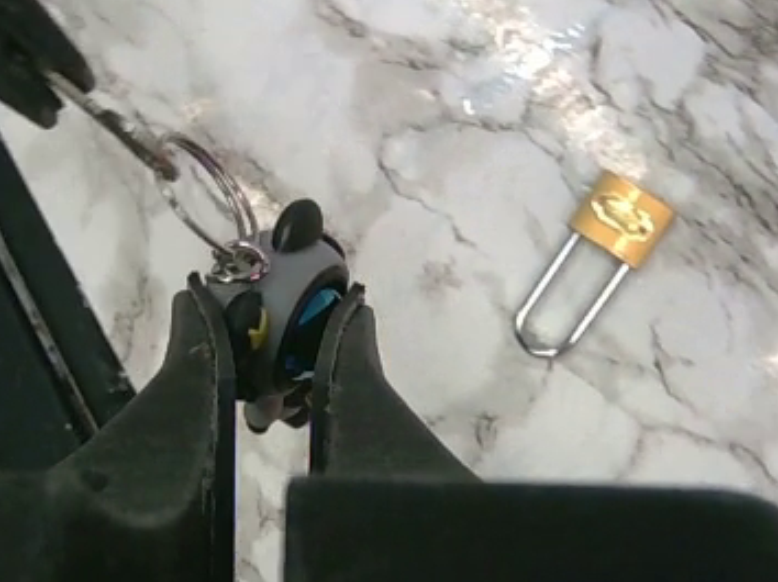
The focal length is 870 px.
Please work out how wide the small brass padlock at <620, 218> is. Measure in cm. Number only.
2.4
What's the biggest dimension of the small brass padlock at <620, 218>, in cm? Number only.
7.4
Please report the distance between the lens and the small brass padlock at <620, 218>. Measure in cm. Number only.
31.5
